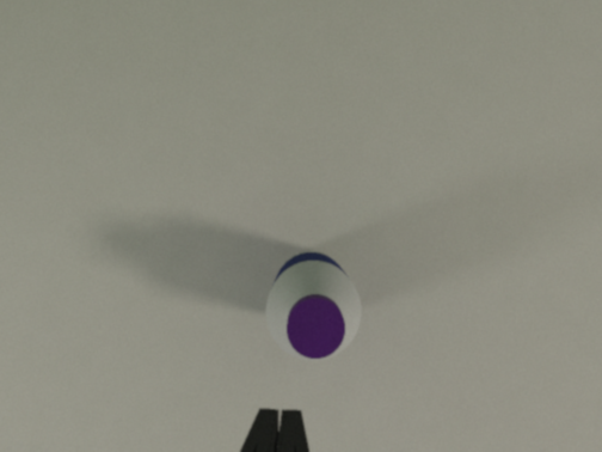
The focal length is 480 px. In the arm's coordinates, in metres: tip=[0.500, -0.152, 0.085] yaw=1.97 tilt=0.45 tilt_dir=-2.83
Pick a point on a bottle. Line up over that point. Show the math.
Bottle: pixel (314, 311)
Where the gripper would land: (289, 333)
Error right in the picture: about 0.013 m
Error up in the picture: about 0.012 m
Picture right, in the arm's axes = (cos(yaw), sin(yaw)) = (cos(1.97), sin(1.97)) = (-0.389, 0.921)
Picture up, in the arm's axes = (-sin(yaw), cos(yaw)) = (-0.921, -0.389)
Move = error right * picture right + error up * picture up = 0.013 * (-0.389, 0.921) + 0.012 * (-0.921, -0.389) = (-0.016, 0.007) m
New position = tip + move = (0.500, -0.152) + (-0.016, 0.007) = (0.484, -0.145) m
Length of the move = sqrt((-0.016)^2 + 0.007^2) = 0.017 m
Lined up before the move (within 0.02 m)? 0.017 < 0.02, so yes
